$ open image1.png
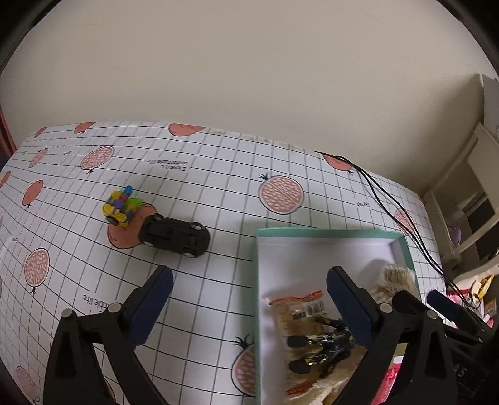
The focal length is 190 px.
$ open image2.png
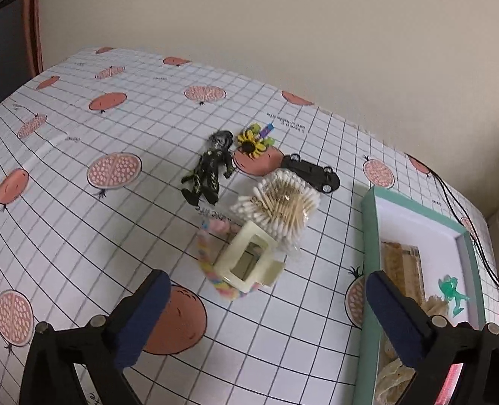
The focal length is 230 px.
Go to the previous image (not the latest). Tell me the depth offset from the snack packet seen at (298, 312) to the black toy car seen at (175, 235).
1.0 in.
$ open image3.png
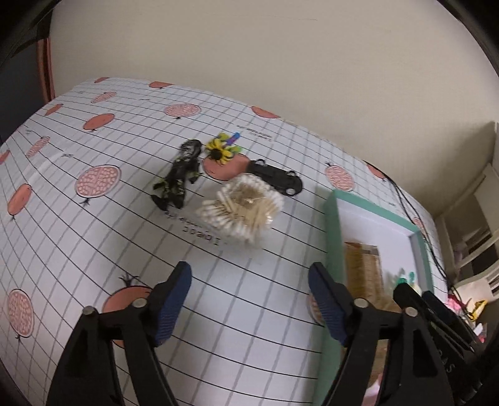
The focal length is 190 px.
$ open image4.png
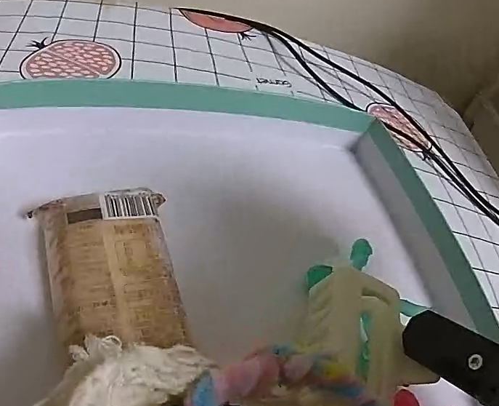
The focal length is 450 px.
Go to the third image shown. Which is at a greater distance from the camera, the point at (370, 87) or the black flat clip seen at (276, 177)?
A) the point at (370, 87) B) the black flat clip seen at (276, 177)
A
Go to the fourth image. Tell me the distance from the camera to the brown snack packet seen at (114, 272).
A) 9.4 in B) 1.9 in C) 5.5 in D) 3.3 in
C
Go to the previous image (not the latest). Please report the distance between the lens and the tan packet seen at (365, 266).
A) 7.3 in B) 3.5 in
A
